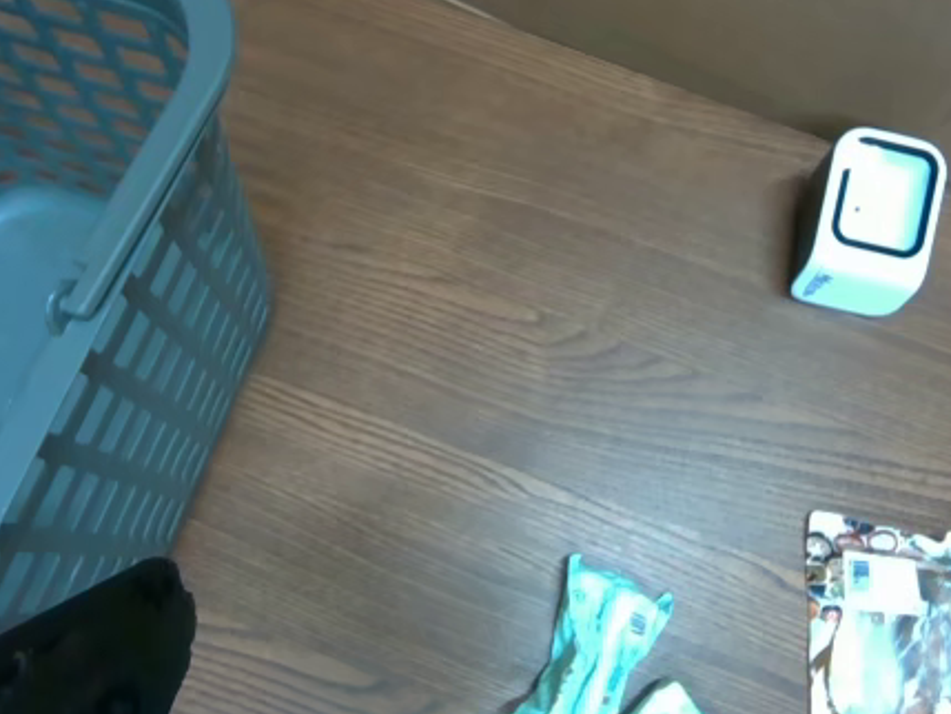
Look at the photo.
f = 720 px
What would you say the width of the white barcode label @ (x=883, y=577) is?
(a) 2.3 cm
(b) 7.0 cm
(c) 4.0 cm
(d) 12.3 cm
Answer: c
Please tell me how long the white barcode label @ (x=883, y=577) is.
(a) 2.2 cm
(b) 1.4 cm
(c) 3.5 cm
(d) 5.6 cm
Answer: d
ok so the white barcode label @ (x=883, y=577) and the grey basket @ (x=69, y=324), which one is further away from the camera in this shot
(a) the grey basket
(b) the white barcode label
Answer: b
